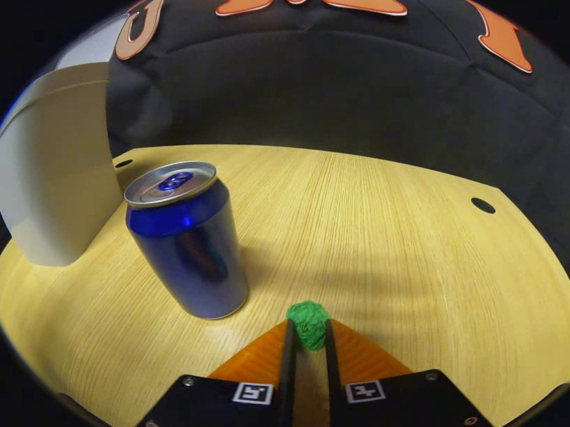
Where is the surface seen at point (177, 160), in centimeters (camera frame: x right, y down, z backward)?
(-22.8, -13.0, -42.4)

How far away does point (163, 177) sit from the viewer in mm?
111

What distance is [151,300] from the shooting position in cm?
15.0

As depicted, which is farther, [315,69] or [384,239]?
[315,69]

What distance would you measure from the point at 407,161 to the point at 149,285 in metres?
0.48

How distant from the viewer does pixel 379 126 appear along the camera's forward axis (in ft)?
1.20

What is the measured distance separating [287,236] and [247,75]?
36.9 centimetres

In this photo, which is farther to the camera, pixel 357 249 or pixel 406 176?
pixel 406 176

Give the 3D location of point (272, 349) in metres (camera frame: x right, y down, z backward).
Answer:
(-0.008, 0.080, -0.096)

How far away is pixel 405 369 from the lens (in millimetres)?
64

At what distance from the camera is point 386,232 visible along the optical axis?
225 millimetres

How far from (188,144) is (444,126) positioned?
58.7 cm

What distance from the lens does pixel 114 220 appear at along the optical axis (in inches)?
9.65

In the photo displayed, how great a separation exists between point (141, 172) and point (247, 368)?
1.500 ft

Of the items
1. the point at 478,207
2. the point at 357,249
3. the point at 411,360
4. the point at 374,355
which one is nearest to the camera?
the point at 374,355

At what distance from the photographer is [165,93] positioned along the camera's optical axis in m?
0.41

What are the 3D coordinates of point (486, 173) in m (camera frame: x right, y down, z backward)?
(0.438, -0.117, -0.334)

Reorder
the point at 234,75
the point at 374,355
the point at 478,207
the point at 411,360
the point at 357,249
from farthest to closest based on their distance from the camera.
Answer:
1. the point at 234,75
2. the point at 478,207
3. the point at 357,249
4. the point at 411,360
5. the point at 374,355

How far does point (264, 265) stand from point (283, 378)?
0.12m

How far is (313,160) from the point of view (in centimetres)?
39.5

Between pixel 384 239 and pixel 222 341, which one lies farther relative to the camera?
pixel 384 239

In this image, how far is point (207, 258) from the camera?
11.2 centimetres

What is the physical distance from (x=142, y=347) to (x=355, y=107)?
0.47m
